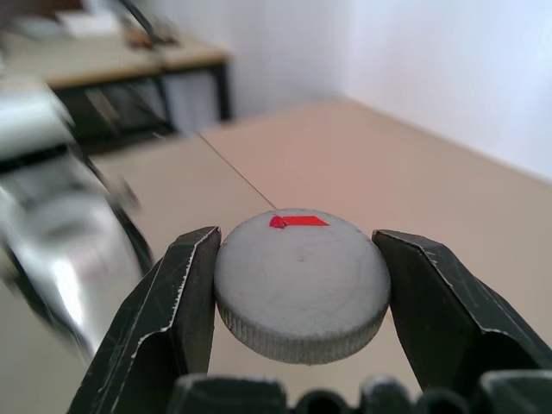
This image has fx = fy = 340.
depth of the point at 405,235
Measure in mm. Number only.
88

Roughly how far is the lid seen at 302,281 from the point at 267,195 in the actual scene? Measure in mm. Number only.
437

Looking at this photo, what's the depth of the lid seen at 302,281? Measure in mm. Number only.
84

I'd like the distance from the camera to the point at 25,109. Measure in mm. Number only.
153

